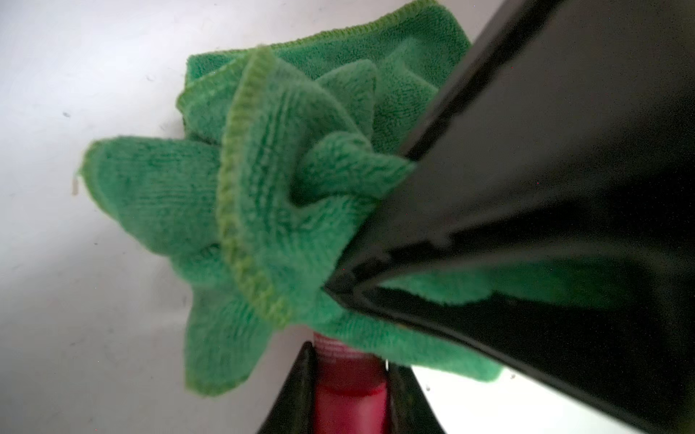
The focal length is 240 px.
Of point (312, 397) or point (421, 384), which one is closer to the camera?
point (312, 397)

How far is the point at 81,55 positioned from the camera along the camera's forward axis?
0.367ft

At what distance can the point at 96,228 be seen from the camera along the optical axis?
10.2cm

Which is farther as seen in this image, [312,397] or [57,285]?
[57,285]

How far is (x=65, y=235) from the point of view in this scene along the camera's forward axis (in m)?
0.101

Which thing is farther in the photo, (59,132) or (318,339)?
(59,132)

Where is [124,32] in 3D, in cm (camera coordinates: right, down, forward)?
(-10.6, -8.1, 11.6)

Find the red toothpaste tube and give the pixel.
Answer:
(349, 391)

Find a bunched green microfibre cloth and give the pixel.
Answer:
[263,195]

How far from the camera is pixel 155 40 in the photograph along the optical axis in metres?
0.117

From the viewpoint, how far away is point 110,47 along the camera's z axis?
11.4 centimetres

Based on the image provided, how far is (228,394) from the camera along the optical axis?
0.328ft

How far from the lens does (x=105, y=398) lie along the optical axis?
0.310ft

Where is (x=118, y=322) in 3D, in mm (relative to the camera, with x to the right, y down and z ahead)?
(-93, 42, 99)

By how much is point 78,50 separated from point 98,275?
0.321 ft

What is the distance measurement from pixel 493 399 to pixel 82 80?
0.762ft

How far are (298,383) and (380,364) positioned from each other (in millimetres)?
26

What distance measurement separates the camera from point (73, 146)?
10.6 cm

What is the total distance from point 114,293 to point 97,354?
2.2 centimetres
